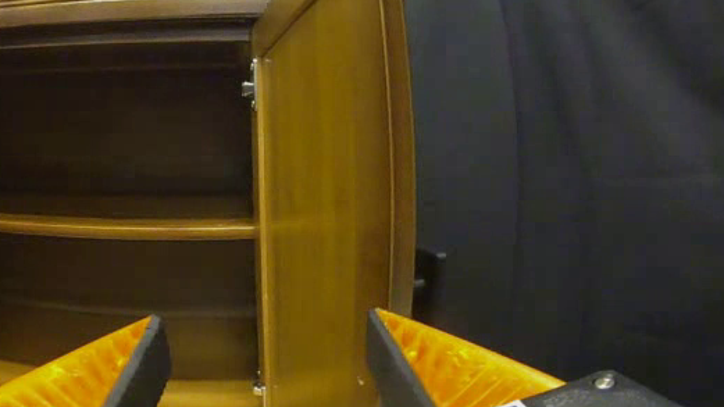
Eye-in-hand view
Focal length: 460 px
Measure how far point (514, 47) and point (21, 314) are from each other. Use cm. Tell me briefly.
The actual distance between point (514, 47) and point (21, 314) is close to 139.1 centimeters.

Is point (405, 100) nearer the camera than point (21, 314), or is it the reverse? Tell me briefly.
Between point (405, 100) and point (21, 314), the lens is nearest to point (405, 100).

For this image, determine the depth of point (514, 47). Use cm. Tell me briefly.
From the lens, point (514, 47) is about 112.1 centimeters away.

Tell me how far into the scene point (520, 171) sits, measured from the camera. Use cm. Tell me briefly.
From the lens, point (520, 171) is about 115.7 centimeters away.

